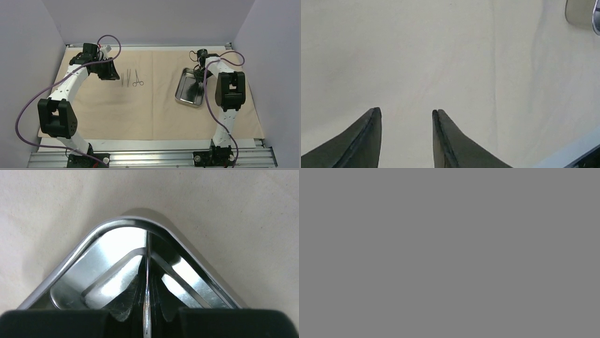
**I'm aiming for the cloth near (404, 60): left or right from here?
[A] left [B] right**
[A]

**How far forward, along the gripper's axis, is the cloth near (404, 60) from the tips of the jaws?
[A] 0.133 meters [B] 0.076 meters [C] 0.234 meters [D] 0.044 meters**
[A]

